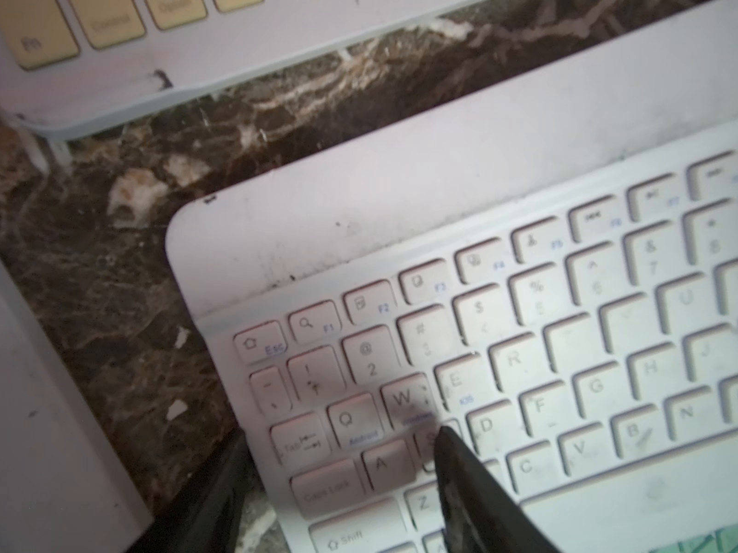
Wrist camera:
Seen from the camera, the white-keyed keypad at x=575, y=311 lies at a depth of 3.8 inches.
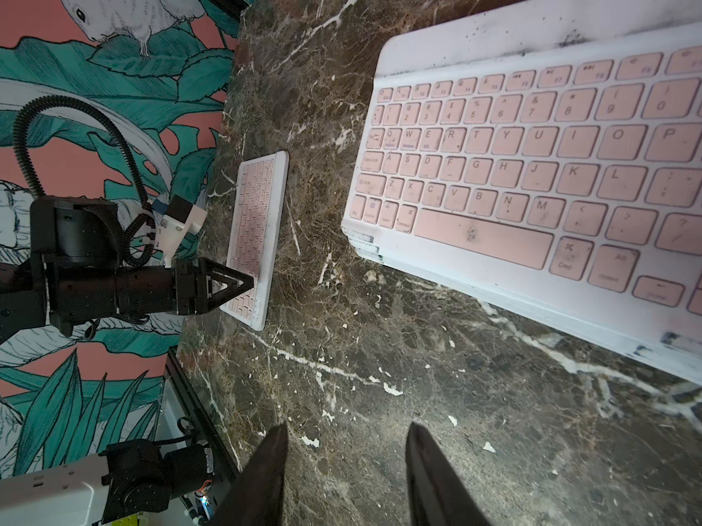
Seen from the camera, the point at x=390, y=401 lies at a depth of 10.4 inches.
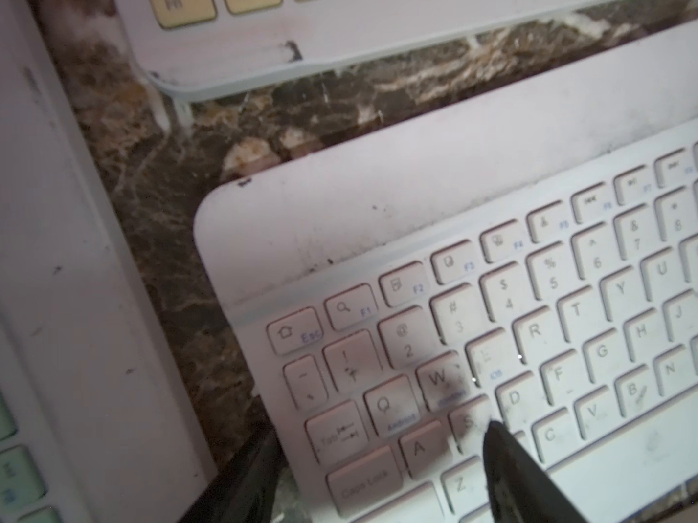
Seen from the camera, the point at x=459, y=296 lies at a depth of 3.8 inches.
